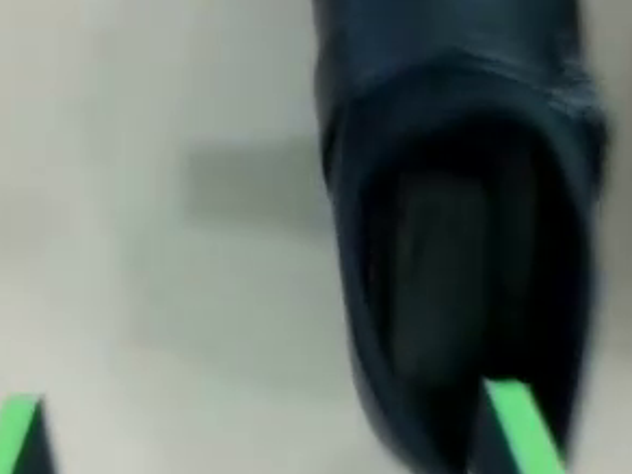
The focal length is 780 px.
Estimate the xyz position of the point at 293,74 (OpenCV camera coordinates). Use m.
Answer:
(-0.007, -0.056, 0.266)

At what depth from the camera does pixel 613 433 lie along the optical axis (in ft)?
0.983

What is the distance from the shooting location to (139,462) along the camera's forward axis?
0.309m

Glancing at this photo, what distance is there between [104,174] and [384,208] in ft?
0.418

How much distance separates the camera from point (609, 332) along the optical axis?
0.288 metres

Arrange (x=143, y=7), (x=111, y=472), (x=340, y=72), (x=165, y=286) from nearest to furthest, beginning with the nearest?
(x=340, y=72), (x=143, y=7), (x=165, y=286), (x=111, y=472)

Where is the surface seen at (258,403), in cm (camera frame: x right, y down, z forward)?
(-2.2, 6.5, 30.0)

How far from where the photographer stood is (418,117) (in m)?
0.174

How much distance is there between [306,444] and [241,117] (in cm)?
13.0

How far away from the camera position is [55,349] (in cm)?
29.7

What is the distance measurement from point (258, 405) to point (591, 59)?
0.587 ft

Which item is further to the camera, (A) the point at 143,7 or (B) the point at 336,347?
(B) the point at 336,347

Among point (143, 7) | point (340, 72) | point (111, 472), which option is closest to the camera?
point (340, 72)

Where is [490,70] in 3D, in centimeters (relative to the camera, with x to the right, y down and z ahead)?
(4.0, -3.7, 17.2)

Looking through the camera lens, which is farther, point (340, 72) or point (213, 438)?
point (213, 438)

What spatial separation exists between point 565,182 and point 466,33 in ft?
0.143

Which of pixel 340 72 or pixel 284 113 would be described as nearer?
pixel 340 72

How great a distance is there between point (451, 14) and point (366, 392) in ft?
0.334

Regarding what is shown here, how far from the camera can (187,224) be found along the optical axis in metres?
0.281

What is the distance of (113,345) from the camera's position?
295mm

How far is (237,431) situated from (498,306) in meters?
0.139

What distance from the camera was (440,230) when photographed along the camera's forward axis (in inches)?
7.79

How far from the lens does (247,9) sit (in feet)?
0.853
